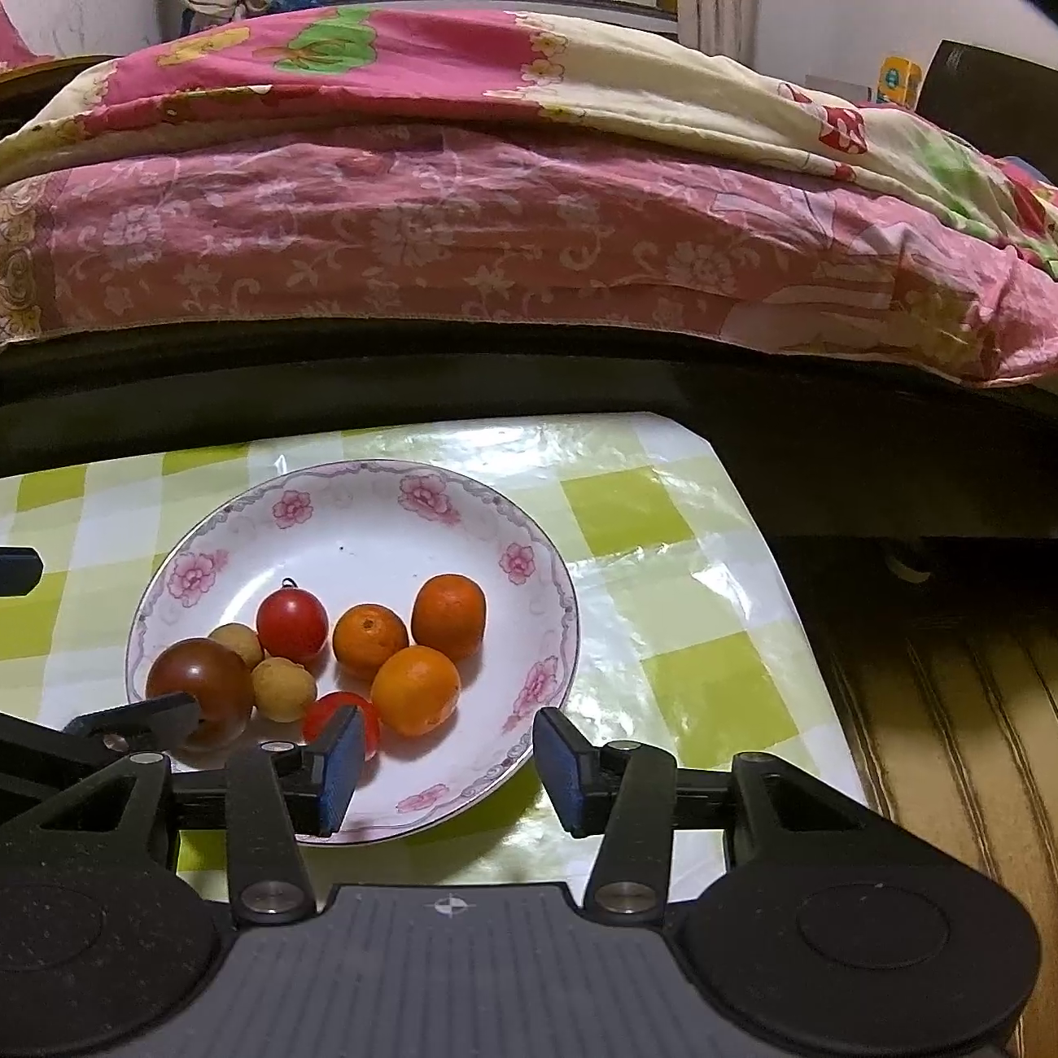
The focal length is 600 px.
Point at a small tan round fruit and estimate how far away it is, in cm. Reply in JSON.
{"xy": [285, 688], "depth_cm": 21.4}
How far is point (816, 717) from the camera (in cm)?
22.0
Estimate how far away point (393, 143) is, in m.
0.27
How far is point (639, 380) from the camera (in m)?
0.33
